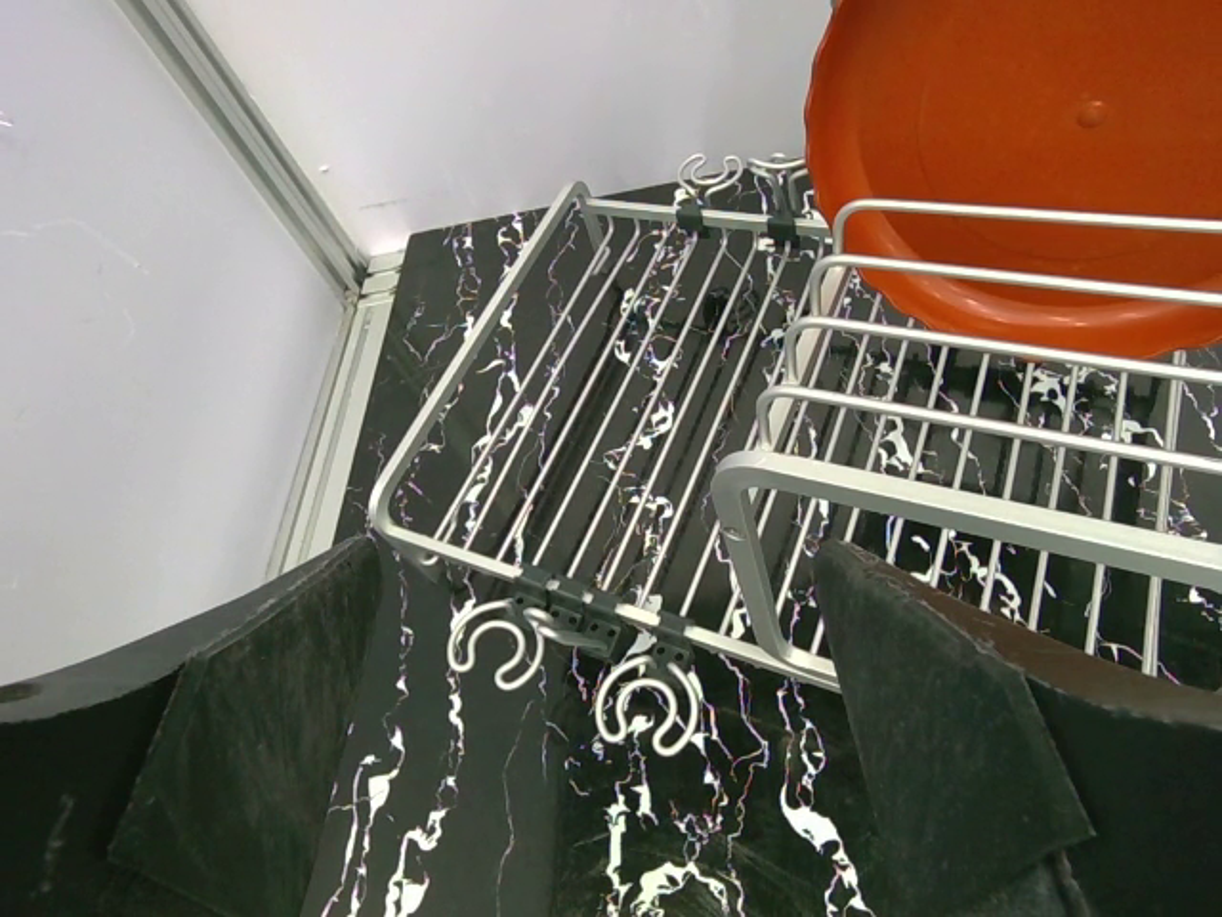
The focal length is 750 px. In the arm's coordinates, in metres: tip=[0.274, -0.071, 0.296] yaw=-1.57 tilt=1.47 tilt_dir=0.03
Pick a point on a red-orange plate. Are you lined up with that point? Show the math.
Red-orange plate: at (1028, 104)
Going straight down, the gripper lands at: (743, 813)
Gap right in the picture ≈ 0.133 m
Gap up in the picture ≈ 0.166 m
Picture right, in the arm's axes = (cos(yaw), sin(yaw)) = (cos(-1.57), sin(-1.57)) = (0.001, -1.000)
Picture up, in the arm's axes = (-sin(yaw), cos(yaw)) = (1.000, 0.001)
Move = gap right × picture right + gap up × picture up = 0.133 × (0.001, -1.000) + 0.166 × (1.000, 0.001) = (0.166, -0.133) m
New position = tip + move = (0.274, -0.071) + (0.166, -0.133) = (0.440, -0.204) m
Distance to move = √(0.166² + (-0.133)²) = 0.213 m
Lined up (within 0.02 m)? 0.213 ≥ 0.02, so no
